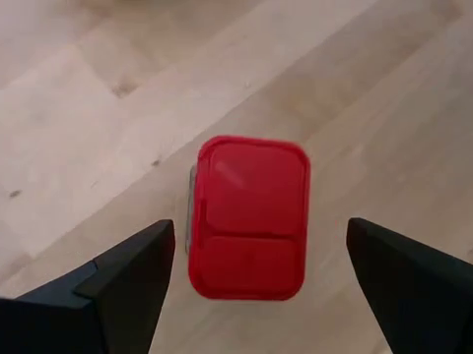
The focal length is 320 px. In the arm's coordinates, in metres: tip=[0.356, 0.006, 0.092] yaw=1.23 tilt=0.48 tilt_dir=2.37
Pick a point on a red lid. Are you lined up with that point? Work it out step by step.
Red lid: at (248, 216)
Spot straight below the gripper: (244, 232)
Gap right in the image: about 0.002 m
Gap up in the image: about 0.007 m
Image right, in the arm's axes = (cos(yaw), sin(yaw)) = (cos(1.23), sin(1.23)) = (0.334, 0.942)
Image up, in the arm's axes = (-sin(yaw), cos(yaw)) = (-0.942, 0.334)
Move = gap right * image right + gap up * image up = 0.002 * (0.334, 0.942) + 0.007 * (-0.942, 0.334) = (-0.006, 0.004) m
New position = tip + move = (0.356, 0.006) + (-0.006, 0.004) = (0.350, 0.010) m
Distance to move = sqrt((-0.006)^2 + 0.004^2) = 0.007 m
Lined up (within 0.02 m)? 0.007 < 0.02, so yes
